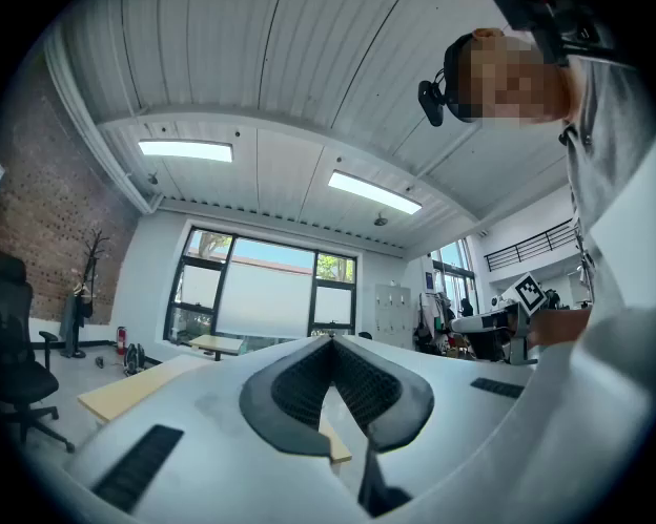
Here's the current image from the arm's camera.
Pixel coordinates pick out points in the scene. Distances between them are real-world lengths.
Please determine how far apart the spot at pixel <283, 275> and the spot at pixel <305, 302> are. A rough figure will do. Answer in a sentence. As the crow flies, the spot at pixel <283, 275> to the spot at pixel <305, 302> is 0.7 meters.
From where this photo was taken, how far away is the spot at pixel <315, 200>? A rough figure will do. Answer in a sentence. The camera is separated from the spot at pixel <315, 200> by 2.3 meters.
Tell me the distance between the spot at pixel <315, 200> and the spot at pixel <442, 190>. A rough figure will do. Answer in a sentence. Taking depth into account, the spot at pixel <315, 200> and the spot at pixel <442, 190> are 1.8 meters apart.
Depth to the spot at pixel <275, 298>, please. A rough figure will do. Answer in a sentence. Looking through the camera, the spot at pixel <275, 298> is about 2.9 meters away.
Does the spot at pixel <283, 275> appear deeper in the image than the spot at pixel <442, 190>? yes
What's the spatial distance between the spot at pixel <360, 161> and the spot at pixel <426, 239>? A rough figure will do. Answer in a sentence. Measured in 3D, the distance from the spot at pixel <360, 161> to the spot at pixel <426, 239> is 2.4 meters.
